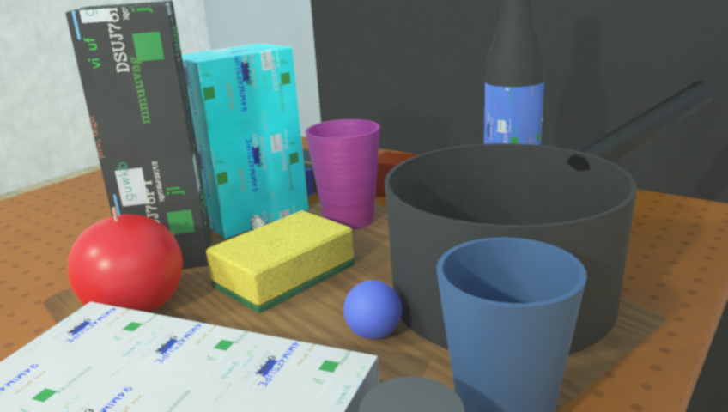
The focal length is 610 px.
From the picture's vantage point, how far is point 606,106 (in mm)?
859

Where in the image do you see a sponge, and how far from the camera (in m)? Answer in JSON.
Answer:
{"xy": [280, 259], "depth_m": 0.465}

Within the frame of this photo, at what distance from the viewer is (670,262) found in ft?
1.640

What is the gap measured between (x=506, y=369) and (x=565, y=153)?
0.238 metres

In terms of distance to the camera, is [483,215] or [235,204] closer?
[483,215]

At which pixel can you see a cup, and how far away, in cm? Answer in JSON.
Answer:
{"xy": [509, 336], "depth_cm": 28.7}

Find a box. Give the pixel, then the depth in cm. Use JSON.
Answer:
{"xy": [142, 118], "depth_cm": 48.4}

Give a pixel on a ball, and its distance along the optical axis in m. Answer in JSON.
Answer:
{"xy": [373, 310], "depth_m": 0.400}

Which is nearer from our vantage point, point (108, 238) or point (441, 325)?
point (441, 325)

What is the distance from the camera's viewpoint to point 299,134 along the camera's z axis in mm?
615

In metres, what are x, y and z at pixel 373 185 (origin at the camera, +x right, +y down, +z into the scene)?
(0.009, -0.019, 0.589)

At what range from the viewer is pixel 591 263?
0.371 metres

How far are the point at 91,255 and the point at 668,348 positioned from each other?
39.3cm

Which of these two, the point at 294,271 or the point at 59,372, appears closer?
the point at 59,372

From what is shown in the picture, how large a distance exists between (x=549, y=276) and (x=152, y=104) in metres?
0.328

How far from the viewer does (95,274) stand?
1.396 ft

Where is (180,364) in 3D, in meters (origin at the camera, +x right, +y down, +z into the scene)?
(-0.104, 0.090, 0.349)

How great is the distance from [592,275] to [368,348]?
152 millimetres

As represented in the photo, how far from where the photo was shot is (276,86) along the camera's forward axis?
1.919 ft

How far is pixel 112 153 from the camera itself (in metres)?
0.489

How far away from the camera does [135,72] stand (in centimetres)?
47.0
